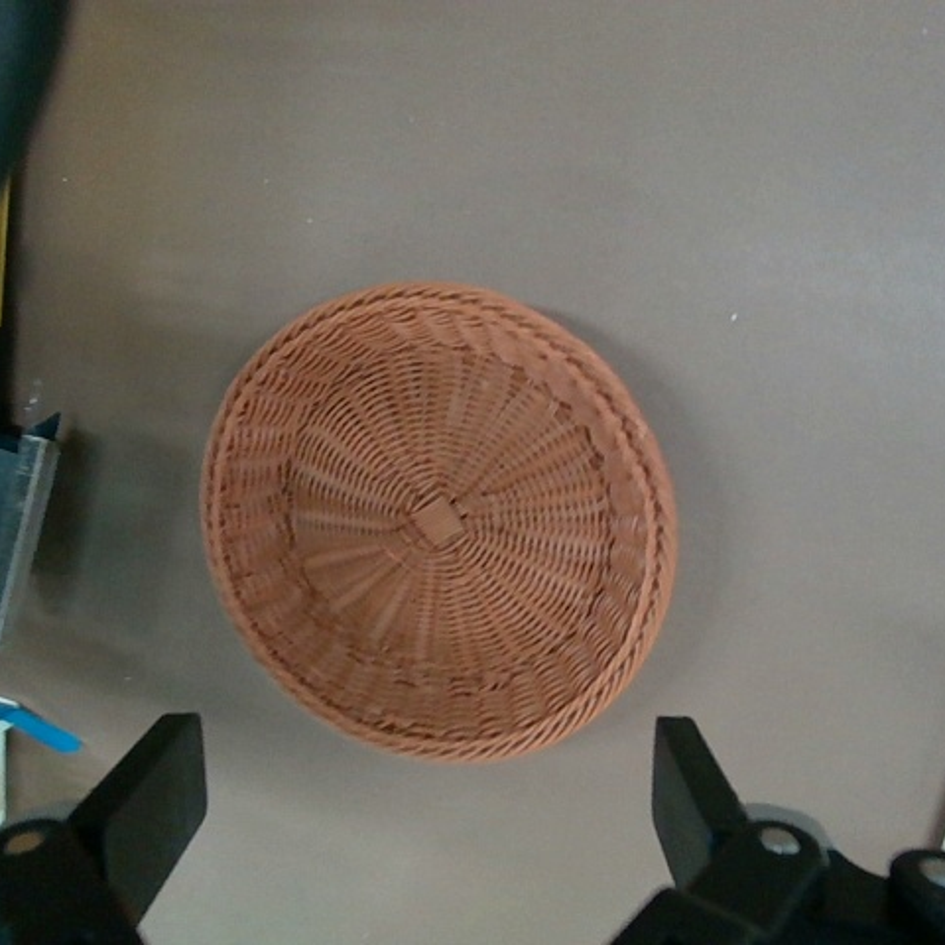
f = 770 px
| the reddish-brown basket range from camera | 48.4 centimeters. |
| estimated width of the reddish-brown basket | 28.9 centimeters. |
